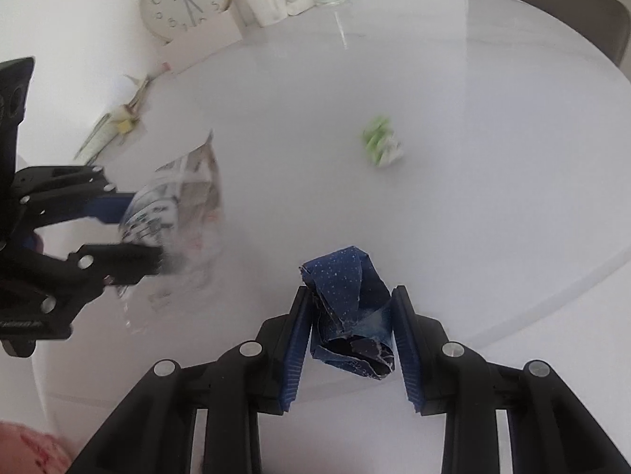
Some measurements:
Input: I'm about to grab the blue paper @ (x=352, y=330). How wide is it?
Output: 2.7 centimetres
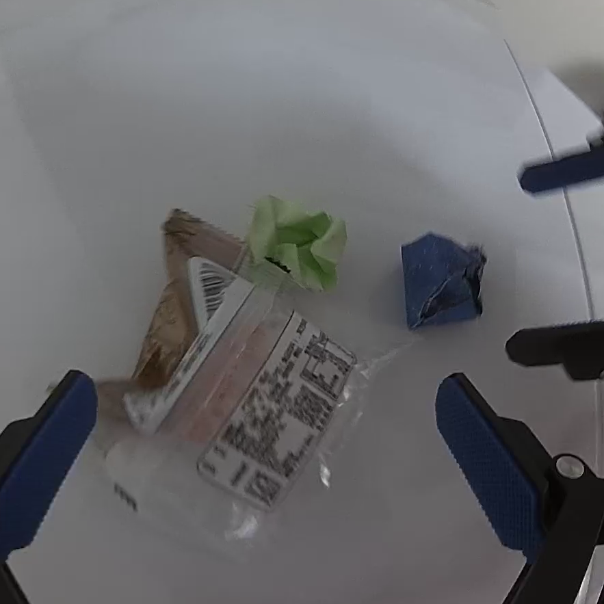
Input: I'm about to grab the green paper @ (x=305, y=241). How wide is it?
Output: 2.4 centimetres
